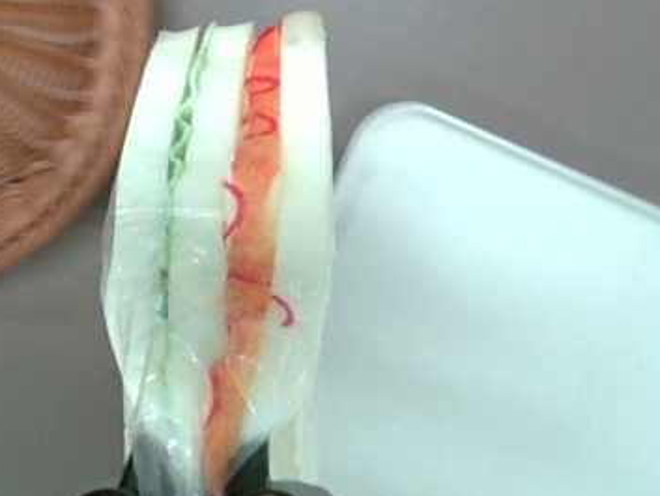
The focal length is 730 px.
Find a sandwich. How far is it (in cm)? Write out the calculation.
Position in the image: (221, 264)
Endpoints: (109, 334), (320, 334)
Apparent size = 320 - 109 = 211 px
True size ≈ 4.2 cm
Distance from the camera = focal length * true size / apparent size = 730 * 4.2 / 211 = 14.5 cm
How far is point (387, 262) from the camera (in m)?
0.428
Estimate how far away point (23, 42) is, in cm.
39.9
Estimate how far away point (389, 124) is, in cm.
41.0
